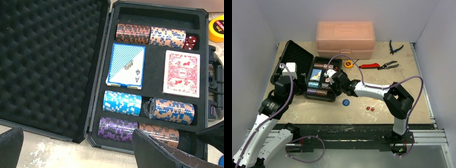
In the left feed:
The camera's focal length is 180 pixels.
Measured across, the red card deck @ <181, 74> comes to 6.6 cm.
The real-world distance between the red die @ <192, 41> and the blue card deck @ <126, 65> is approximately 15.5 cm.
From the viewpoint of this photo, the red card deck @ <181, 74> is 35.0 cm away.
